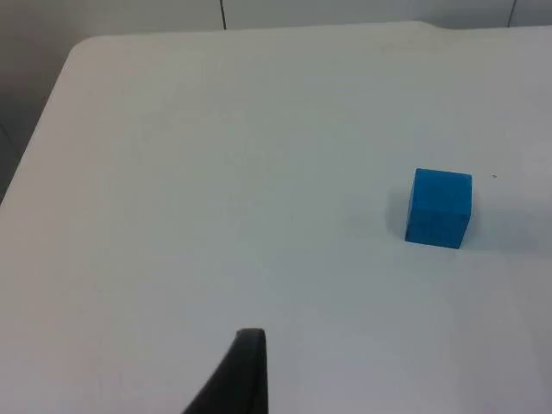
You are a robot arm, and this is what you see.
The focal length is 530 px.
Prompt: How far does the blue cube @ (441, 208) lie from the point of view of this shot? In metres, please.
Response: 0.451

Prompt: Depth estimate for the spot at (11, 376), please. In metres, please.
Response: 0.424

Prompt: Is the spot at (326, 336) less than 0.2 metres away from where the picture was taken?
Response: No.

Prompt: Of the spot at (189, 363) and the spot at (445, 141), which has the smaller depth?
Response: spot at (189, 363)

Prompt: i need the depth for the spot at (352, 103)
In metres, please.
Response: 0.634

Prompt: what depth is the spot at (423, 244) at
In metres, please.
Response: 0.490

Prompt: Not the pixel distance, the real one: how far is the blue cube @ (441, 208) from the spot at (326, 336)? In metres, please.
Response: 0.146

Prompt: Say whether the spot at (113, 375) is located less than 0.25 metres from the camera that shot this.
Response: No.

